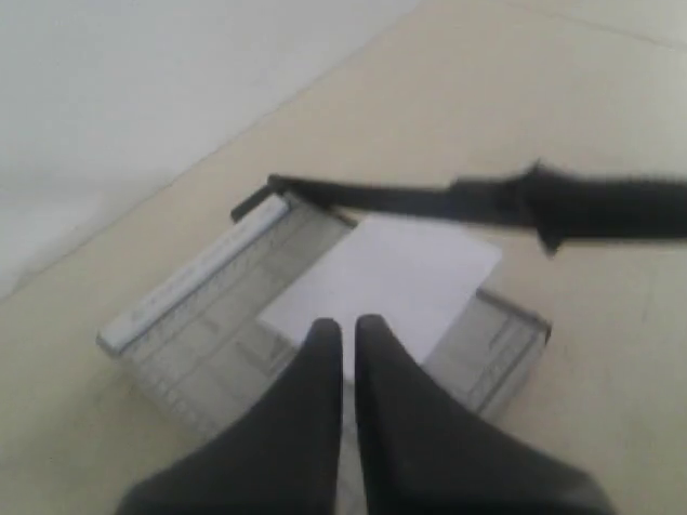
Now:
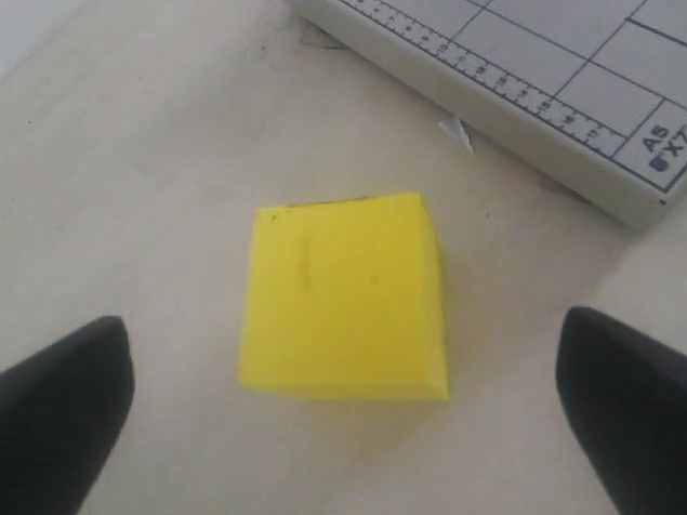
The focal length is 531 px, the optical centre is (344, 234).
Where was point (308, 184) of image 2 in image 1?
out of view
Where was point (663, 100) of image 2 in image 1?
out of view
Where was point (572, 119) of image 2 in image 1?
out of view
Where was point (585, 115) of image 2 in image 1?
out of view
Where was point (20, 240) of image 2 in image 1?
out of view
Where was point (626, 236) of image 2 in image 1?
out of view
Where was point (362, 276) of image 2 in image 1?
out of view
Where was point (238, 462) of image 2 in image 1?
out of view
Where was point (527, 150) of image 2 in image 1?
out of view
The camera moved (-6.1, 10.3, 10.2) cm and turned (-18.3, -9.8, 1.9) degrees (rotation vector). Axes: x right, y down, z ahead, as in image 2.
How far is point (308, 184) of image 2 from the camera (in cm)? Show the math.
Match in image 1: out of view, so can't triangulate
Depth by eye ≈ 25.4 cm
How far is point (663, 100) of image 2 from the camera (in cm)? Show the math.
Match in image 1: out of view, so can't triangulate
Depth by eye ≈ 19.0 cm
